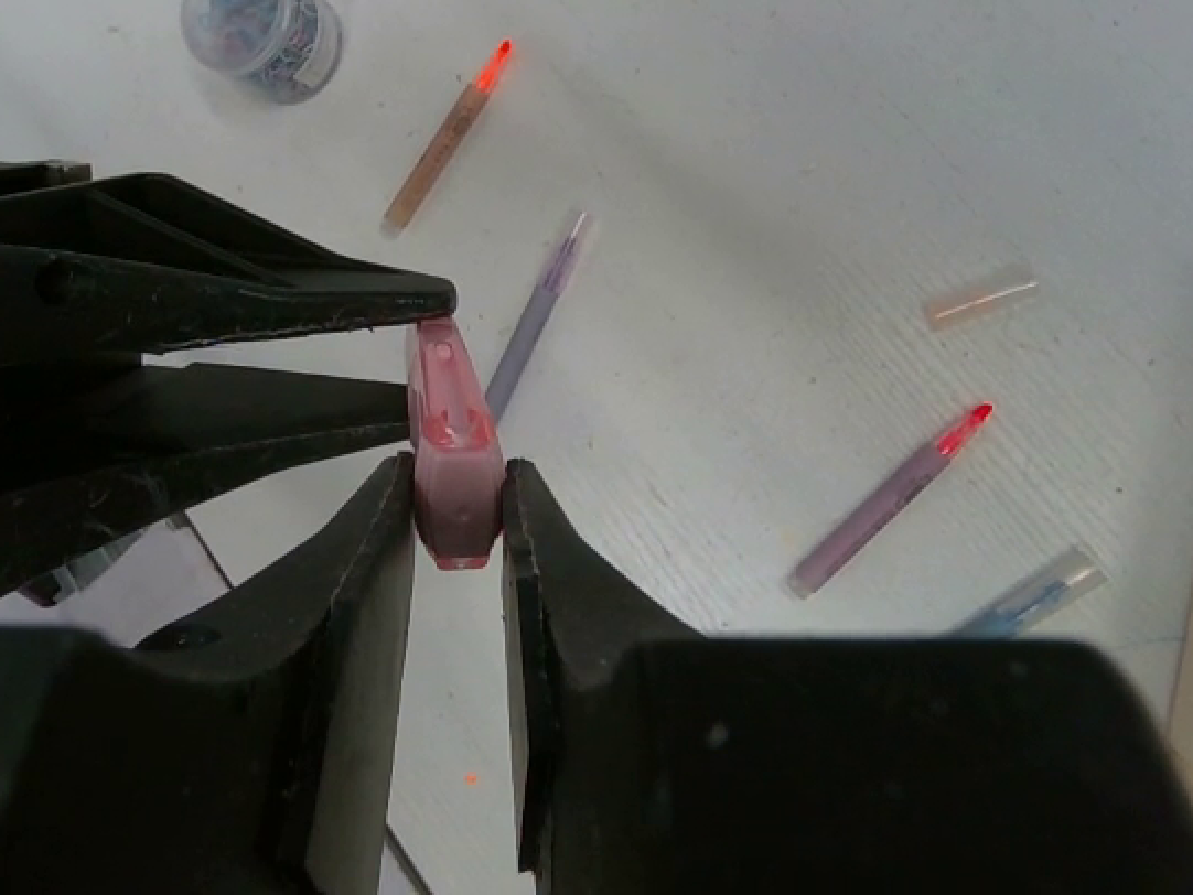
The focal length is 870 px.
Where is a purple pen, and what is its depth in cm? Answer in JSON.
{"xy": [931, 459], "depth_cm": 33.9}
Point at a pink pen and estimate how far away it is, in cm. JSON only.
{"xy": [450, 426], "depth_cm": 14.0}
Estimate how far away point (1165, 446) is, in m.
0.318
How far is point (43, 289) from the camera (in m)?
0.143
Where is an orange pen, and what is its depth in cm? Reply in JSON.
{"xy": [470, 102], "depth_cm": 41.0}
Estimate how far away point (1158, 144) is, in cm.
32.0
